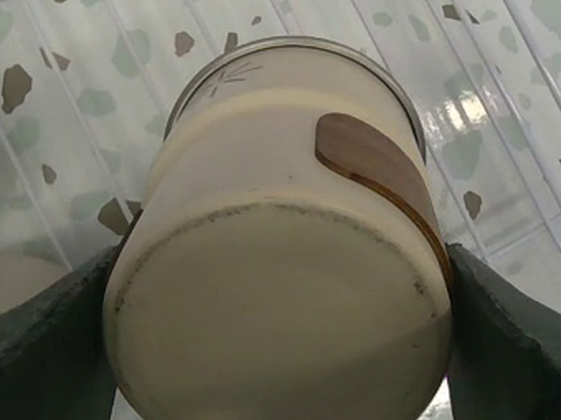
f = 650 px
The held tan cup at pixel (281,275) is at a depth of 0.11 m.
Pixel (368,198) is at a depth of 0.11 m.
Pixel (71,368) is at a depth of 0.11 m.
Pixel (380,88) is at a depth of 0.17 m.
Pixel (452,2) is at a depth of 0.29 m.
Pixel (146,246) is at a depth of 0.11 m.
